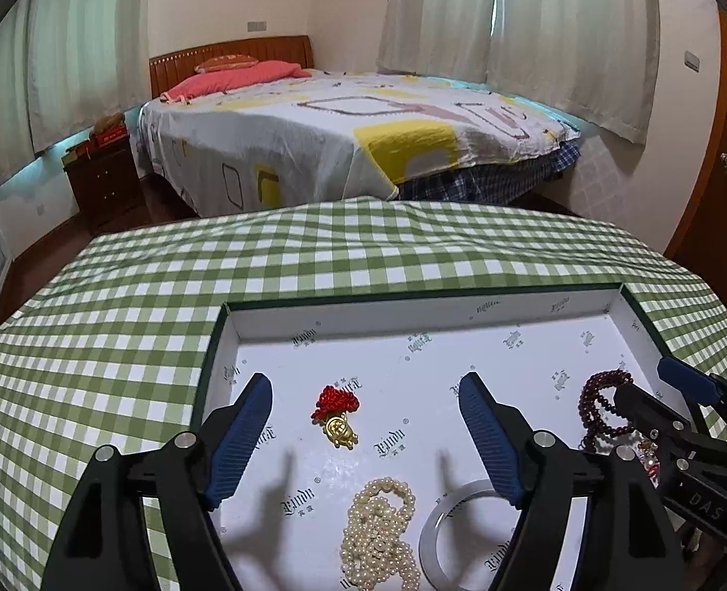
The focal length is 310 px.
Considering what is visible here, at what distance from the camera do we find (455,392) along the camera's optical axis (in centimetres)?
17.6

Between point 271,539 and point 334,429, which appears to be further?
point 334,429

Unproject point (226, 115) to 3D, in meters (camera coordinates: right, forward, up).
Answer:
(-0.312, 0.559, 0.411)

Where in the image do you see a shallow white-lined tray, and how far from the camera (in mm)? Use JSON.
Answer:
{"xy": [416, 297], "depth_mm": 193}

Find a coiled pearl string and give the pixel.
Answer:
(381, 541)

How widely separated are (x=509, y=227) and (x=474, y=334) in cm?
22.8

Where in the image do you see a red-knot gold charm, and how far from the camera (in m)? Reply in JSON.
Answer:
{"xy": [336, 419], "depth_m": 0.157}

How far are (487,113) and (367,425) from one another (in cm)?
97.4

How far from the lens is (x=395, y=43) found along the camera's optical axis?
1.45 meters

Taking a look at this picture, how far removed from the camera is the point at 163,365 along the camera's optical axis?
0.597 ft

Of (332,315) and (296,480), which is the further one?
(332,315)

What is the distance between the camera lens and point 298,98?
2.061 ft

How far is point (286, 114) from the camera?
0.46 meters

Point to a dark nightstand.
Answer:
(103, 178)

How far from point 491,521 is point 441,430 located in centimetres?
6.2

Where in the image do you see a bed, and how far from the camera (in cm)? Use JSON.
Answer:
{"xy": [341, 128], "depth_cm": 38.0}

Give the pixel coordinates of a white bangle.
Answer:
(458, 546)

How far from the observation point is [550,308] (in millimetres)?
213

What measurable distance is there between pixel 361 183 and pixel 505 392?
1.020 feet

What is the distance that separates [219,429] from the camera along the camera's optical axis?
7.7 centimetres

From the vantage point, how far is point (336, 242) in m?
0.29

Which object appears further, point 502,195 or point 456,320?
point 502,195

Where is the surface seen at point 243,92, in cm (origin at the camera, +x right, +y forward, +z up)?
(-55.2, 110.9, 93.6)
